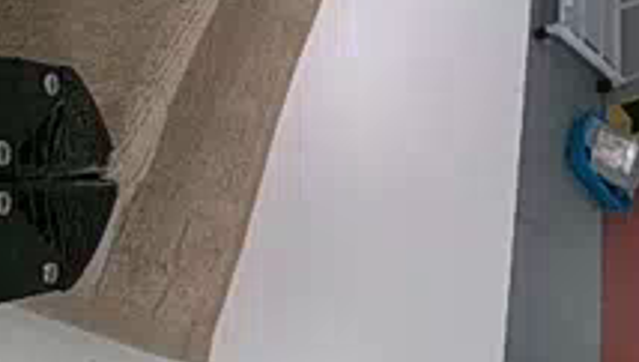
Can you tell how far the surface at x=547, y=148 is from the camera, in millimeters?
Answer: 2056mm or so.
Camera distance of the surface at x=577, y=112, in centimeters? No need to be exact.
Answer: The surface at x=577, y=112 sits about 221cm away.
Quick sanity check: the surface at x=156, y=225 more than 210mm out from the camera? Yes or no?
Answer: Yes.
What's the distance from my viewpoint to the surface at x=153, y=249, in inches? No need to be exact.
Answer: The surface at x=153, y=249 sits about 12in away.
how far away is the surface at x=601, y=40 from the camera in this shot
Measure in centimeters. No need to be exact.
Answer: 225cm, roughly.
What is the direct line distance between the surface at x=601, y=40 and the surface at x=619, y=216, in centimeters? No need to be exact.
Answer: Best guess: 63cm.
